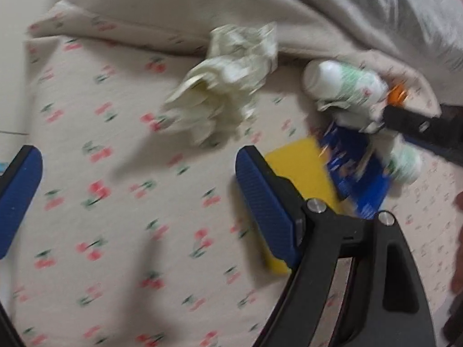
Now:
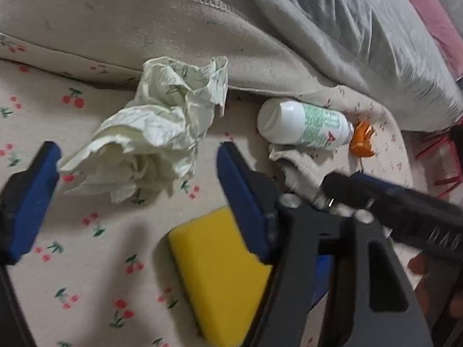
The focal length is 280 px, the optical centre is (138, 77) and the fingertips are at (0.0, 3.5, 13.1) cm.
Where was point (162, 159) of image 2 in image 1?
[232, 100]
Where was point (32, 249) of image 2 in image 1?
[126, 189]
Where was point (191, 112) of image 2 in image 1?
[251, 63]
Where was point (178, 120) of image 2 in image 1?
[243, 67]
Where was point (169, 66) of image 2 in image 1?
[232, 31]
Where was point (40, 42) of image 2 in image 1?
[129, 19]
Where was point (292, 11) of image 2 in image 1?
out of view
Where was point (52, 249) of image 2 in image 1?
[145, 187]
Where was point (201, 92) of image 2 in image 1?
[257, 47]
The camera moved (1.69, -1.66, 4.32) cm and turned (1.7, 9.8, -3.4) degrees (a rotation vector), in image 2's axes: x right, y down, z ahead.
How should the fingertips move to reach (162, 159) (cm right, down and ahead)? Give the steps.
In image 1: (232, 100)
Lens distortion: small
Corrected for the turn = (232, 100) rotated by (-1.7, -9.8, 3.4) degrees = (180, 111)
Disparity in y = 111 - 159 = -48 px
Pixels from centre = 111 - 77 = 34 px
Depth = (focal length * move down - pixels from centre * move ahead) / disparity = (280 * (-1.66) - 34 * 4.32) / (-48) = (-464.8 - 146.88) / (-48) = -611.68 / (-48) = 12.7 cm
Right of the camera = (x - centre x) * depth / focal length = (162 - 138) * 12.7 / 280 = 1.1 cm
Down from the camera = (y - centre y) * depth / focal length = (159 - 77) * 12.7 / 280 = 3.7 cm
Offset = (right, down, depth) - fingertips = (1.1, 3.7, 12.7) - (0.0, 3.5, 13.1) = (1.1, 0.2, -0.4) cm
Would closing now pinch that exact spot? yes
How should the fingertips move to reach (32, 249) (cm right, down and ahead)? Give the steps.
In image 1: (126, 189)
Lens distortion: too large to triangulate
Depth by eye: about 11.8 cm
Right of the camera: about -5.5 cm
Down from the camera: about 9.0 cm
Offset = (right, down, depth) - fingertips = (-5.5, 9.0, 11.8) - (0.0, 3.5, 13.1) = (-5.5, 5.5, -1.3) cm
Would closing now pinch that exact spot? no
